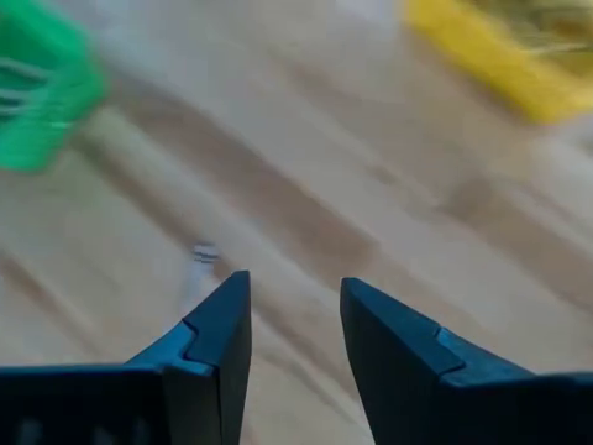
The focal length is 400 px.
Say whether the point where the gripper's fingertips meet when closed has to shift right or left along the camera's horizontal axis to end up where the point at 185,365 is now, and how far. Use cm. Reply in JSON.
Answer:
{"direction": "left", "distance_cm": 1.9}

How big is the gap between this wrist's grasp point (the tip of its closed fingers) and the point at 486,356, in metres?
0.051

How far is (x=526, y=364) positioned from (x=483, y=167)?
128 mm

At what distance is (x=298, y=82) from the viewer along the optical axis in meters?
0.302

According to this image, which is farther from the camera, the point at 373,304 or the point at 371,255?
the point at 371,255

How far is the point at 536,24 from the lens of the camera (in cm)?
28.5

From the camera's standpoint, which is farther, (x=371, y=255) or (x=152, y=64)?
(x=152, y=64)

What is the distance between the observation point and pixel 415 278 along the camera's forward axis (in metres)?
0.269

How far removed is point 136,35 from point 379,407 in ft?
1.106

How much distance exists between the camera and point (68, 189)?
29.4cm

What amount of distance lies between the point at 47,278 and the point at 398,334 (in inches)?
11.40

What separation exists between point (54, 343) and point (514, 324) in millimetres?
309

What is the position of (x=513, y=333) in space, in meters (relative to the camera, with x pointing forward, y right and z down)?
(0.260, 0.136, 0.070)

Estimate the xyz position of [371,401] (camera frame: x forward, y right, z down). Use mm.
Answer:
(85, 16, 38)

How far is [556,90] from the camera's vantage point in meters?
0.238

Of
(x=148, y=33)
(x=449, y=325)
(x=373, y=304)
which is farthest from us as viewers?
(x=148, y=33)

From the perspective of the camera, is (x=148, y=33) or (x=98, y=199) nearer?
(x=98, y=199)

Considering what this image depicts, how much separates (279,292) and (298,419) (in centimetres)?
8.1

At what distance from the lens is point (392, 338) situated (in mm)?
75

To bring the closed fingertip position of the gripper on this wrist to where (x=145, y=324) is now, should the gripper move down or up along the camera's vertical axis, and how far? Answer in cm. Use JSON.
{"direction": "down", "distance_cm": 5.2}

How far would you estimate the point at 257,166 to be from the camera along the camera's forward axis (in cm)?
29.0

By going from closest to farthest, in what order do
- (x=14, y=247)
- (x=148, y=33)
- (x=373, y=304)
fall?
(x=373, y=304) < (x=14, y=247) < (x=148, y=33)

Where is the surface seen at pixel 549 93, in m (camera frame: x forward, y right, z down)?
(0.244, 0.148, -0.076)

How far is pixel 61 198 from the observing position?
0.293m

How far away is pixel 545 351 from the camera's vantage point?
0.844ft

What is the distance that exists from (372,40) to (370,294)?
0.870 ft

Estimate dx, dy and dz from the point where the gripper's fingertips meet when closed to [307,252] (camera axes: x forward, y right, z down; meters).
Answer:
(0.167, 0.004, 0.002)
